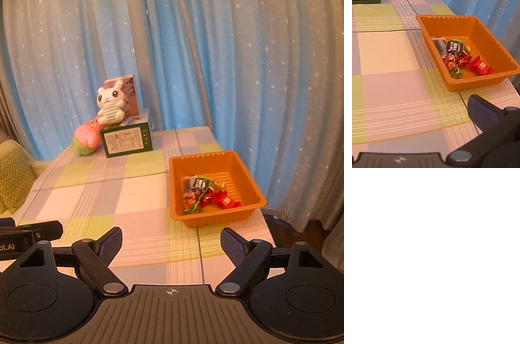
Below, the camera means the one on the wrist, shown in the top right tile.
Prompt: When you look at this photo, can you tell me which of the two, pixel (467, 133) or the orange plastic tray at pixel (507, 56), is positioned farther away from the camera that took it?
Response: The orange plastic tray at pixel (507, 56)

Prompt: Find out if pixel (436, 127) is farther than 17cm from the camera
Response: Yes

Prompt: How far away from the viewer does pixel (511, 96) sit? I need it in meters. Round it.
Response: 0.52m

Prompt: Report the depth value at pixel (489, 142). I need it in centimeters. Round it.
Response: 8cm

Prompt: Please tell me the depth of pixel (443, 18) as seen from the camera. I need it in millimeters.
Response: 602mm

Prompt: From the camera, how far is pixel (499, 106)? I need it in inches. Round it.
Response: 19in

